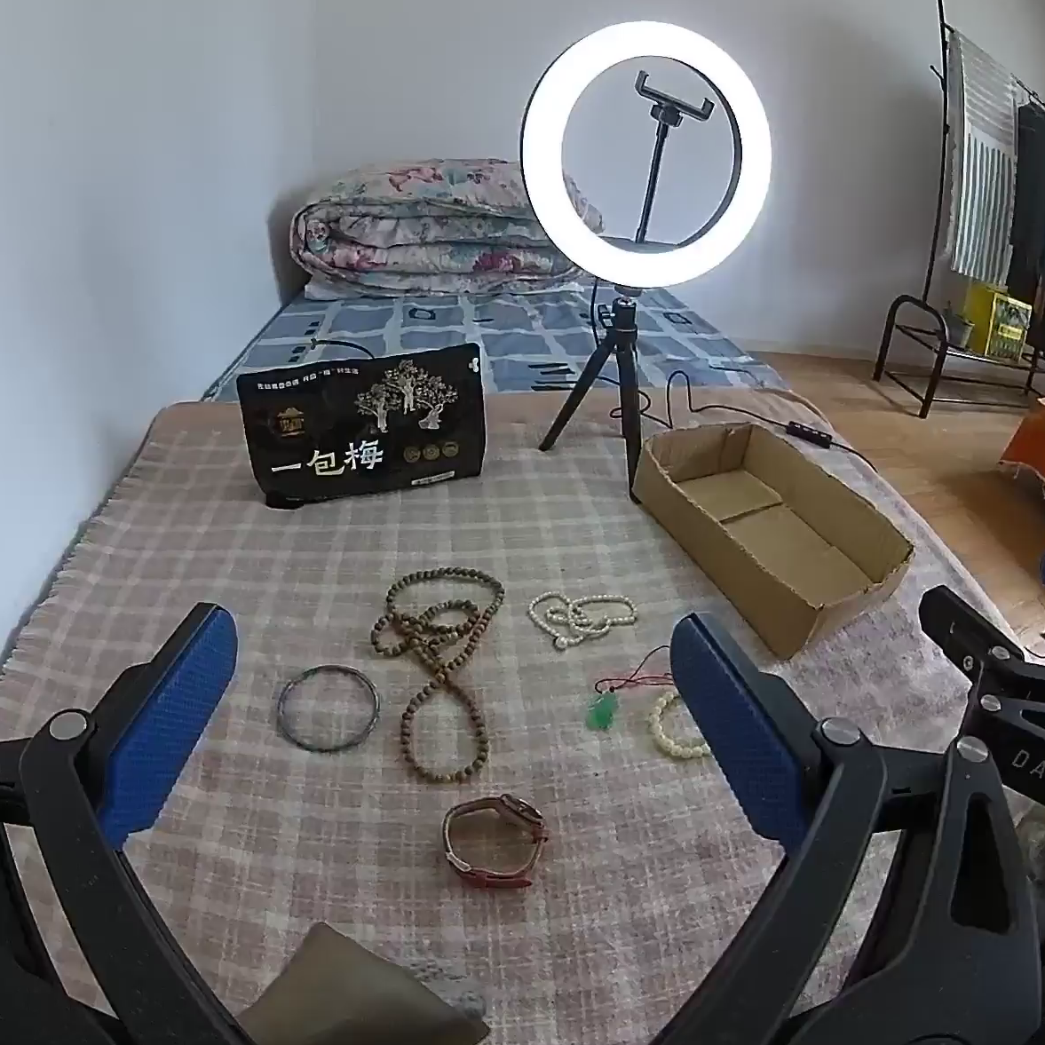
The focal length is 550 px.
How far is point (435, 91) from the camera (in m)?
1.421
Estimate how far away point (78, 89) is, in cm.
39.4
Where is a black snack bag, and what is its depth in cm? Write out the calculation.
Position in the image: (366, 436)
Opposite edges: (247, 444), (484, 407)
Apparent size = sqrt((484 - 247)**2 + (444 - 407)**2) = 240 px
Actual size ~ 23.6 cm
Depth = focal length * actual size / apparent size = 550 * 23.6 / 240 = 54.1 cm
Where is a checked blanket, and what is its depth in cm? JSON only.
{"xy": [287, 573], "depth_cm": 45.5}
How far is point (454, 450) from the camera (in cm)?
55.6
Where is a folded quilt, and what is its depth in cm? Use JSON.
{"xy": [429, 226], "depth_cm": 120.0}
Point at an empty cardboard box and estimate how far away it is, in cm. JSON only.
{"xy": [765, 520], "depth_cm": 48.9}
